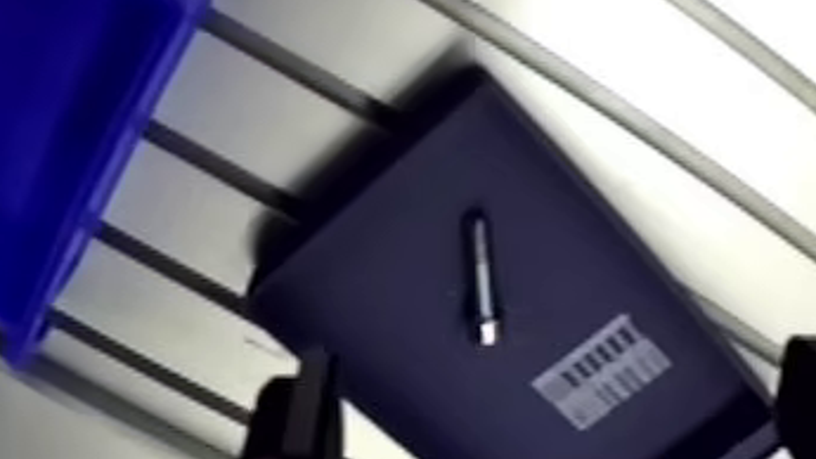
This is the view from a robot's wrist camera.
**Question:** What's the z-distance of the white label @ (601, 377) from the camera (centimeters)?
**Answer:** 37.9cm

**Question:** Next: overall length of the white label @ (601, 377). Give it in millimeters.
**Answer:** 50mm

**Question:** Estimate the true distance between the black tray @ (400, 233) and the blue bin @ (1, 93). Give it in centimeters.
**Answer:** 16.9cm

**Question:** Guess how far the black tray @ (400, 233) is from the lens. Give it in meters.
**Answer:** 0.351m

